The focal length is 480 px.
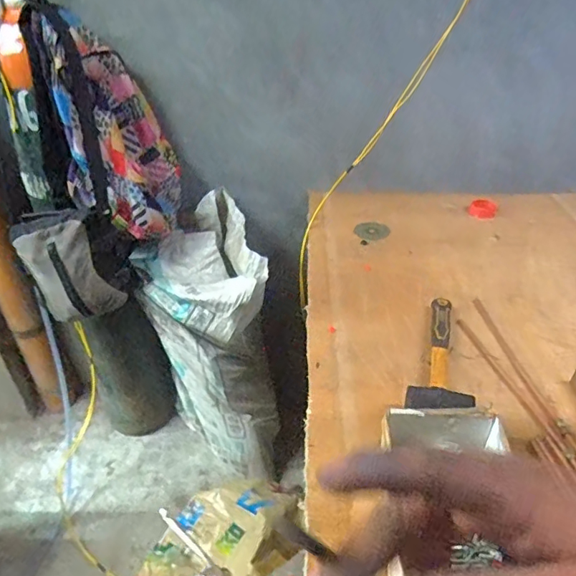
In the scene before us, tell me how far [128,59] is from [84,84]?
0.194 m

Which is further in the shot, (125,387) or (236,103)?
(125,387)

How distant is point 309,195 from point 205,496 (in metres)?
0.900

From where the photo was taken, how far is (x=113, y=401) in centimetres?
155.8

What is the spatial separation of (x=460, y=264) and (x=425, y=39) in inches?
20.42

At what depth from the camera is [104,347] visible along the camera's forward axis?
1467 mm

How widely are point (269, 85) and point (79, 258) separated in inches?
24.36

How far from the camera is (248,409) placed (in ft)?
4.642

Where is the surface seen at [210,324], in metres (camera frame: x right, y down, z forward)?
(-0.191, 0.093, 1.217)

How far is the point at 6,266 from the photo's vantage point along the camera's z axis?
1.433 metres

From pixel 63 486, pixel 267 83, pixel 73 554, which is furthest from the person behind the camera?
pixel 63 486

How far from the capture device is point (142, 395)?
1.600m

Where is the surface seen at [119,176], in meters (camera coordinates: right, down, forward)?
(-0.383, -0.253, 1.120)

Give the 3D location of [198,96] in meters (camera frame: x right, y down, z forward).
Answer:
(-0.228, -0.489, 1.251)

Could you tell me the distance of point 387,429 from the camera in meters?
0.623

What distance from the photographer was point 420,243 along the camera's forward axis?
47.21 inches

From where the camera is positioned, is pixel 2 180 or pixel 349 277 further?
pixel 2 180

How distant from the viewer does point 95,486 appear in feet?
4.985

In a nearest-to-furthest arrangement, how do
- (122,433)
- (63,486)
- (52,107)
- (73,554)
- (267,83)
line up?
1. (52,107)
2. (267,83)
3. (73,554)
4. (63,486)
5. (122,433)

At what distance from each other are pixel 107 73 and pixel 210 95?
10.25 inches

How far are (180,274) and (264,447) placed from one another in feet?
1.902

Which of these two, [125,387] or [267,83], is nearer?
[267,83]

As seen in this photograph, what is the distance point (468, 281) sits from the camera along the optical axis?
104.4 cm
